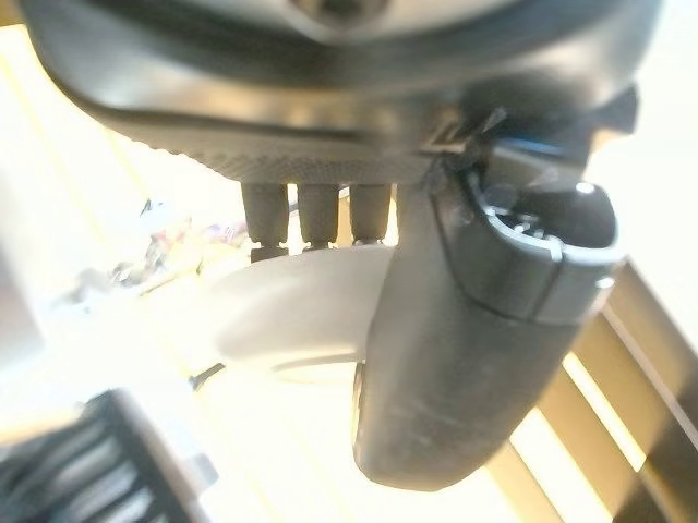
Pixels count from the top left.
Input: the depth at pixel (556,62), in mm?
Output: approximately 46 millimeters
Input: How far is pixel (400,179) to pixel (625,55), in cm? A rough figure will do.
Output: approximately 4 centimeters
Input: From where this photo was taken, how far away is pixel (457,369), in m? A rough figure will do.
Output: approximately 0.07 meters
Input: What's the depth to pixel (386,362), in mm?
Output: approximately 78 millimeters
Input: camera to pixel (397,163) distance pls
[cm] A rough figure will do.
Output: approximately 7 centimeters
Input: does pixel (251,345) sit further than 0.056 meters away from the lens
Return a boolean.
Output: true
